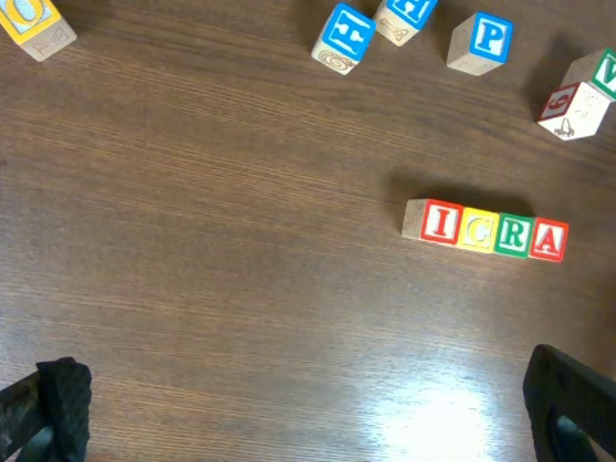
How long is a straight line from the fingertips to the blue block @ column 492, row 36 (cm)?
30.2
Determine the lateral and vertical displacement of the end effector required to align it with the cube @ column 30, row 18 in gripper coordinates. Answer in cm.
left 15.3, up 7.8
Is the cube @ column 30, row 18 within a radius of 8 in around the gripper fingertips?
no
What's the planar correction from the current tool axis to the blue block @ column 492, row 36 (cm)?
right 14.2, up 6.7
